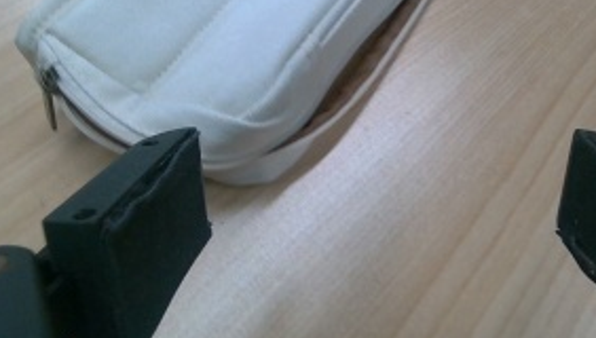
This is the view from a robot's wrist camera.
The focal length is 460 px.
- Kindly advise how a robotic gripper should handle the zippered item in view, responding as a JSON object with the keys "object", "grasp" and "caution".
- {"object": "white fabric zippered pouch", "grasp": "Close the jaws gently across the narrower width of the pouch's body, then lift slowly.", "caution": "Avoid pulling on the zipper tab, and expect the soft fabric to deform under pressure."}
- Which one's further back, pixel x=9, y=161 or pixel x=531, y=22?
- Pixel x=531, y=22
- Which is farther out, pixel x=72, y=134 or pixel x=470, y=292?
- Pixel x=72, y=134
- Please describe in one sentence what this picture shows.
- The picture shows a white fabric zippered pouch lying on a light wood-grain surface, with the dark jaws of a gripper visible at the left and right edges.
